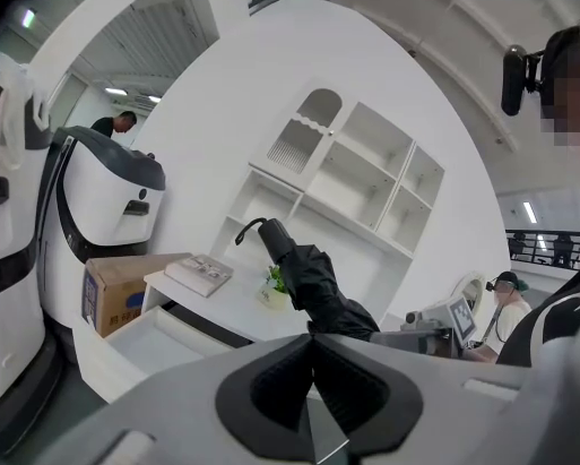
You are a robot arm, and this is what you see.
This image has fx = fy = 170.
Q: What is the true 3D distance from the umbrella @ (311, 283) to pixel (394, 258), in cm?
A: 102.9 cm.
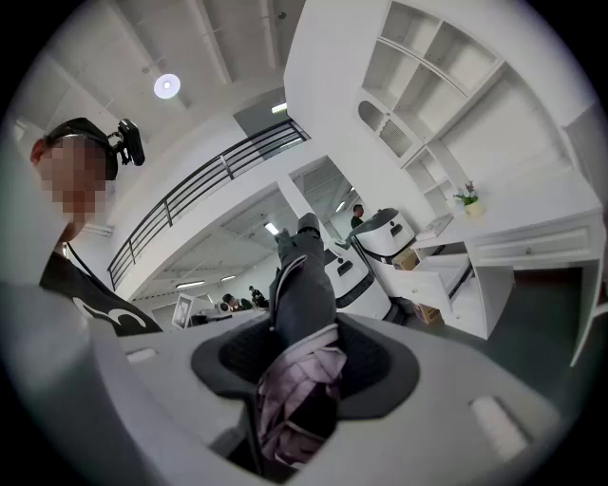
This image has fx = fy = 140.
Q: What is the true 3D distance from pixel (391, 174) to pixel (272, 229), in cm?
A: 308.5 cm.
